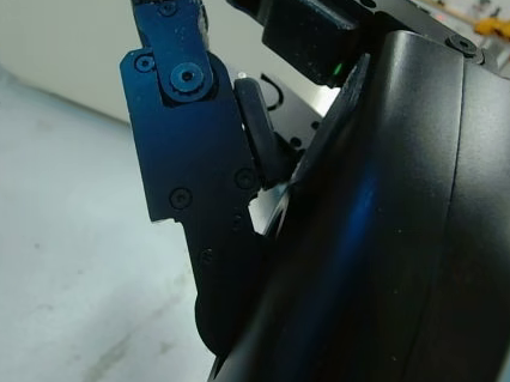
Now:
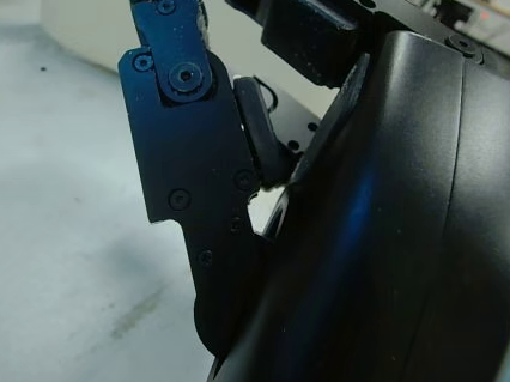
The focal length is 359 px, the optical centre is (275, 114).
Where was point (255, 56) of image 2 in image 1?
hidden
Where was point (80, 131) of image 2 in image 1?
[38, 169]
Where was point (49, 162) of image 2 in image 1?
[6, 207]
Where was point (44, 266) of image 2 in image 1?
[6, 322]
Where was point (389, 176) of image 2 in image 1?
on the gripper
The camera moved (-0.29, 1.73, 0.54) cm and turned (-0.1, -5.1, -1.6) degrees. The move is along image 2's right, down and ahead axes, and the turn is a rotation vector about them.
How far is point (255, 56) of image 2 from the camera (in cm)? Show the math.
Match in image 1: hidden, so can't triangulate
Estimated depth ≈ 22.6 cm
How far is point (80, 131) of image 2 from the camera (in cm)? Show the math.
Match in image 1: (38, 169)
Lens distortion: small
Corrected for the turn = (38, 169) rotated by (0.1, 5.1, 1.6) degrees = (80, 160)
Parallax in y = 160 − 131 = 29 px
Pixels from centre = 160 − 114 = 46 px
Depth = (focal length × move down − pixels from centre × move ahead) / parallax = (359 × 1.73 − 46 × 0.54) / 29 = (621.07 − 24.84) / 29 = 596.23 / 29 = 20.6 cm
